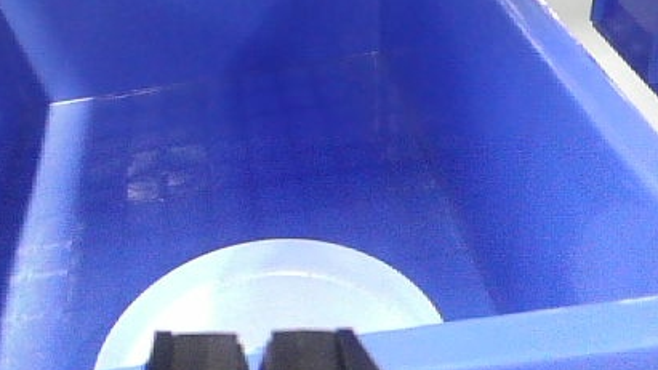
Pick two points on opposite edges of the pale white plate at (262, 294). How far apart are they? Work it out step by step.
Physical span ≈ 14.5 cm
Edges: (121, 317), (399, 273)
Span in pixels = √((399 − 121)² + (317 − 273)²) = 281 px
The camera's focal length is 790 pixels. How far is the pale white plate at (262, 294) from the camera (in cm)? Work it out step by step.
Distance from the camera = focal length × physical span / span in pixels = 790 × 14.5 / 281 = 40.8 cm
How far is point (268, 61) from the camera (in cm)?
67.8
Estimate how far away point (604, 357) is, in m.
0.223
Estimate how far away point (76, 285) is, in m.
0.504
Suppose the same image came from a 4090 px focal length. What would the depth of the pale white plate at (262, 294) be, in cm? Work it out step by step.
Distance from the camera = focal length × physical span / span in pixels = 4090 × 14.5 / 281 = 211.0 cm
